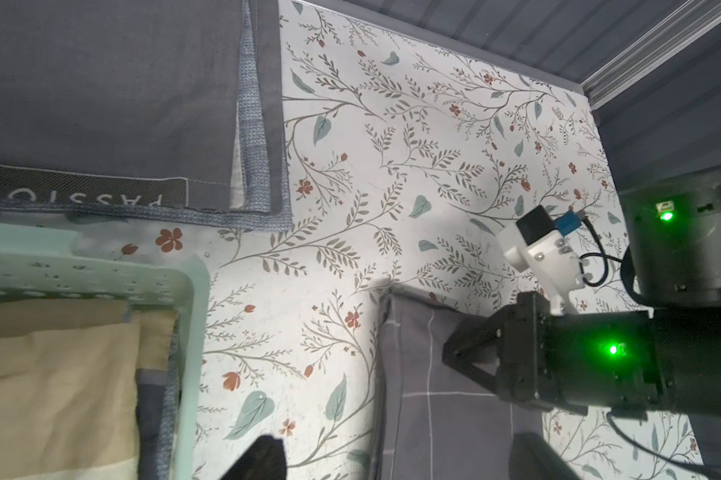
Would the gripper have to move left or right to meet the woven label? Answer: left
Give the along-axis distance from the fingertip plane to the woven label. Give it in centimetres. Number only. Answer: 12.0
